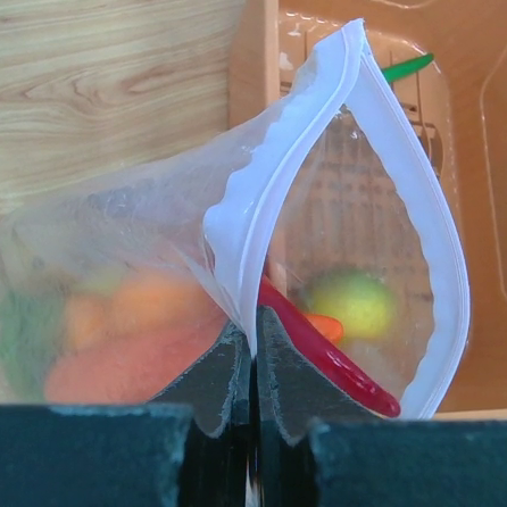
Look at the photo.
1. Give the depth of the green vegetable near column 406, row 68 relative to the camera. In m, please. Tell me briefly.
Looks like 0.501 m.
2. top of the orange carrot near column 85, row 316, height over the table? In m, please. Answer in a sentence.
Its top is 0.028 m up.
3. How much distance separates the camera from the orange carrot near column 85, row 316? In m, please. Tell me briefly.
Maybe 0.363 m.
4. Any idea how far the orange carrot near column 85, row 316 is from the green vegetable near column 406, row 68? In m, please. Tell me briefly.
About 0.391 m apart.
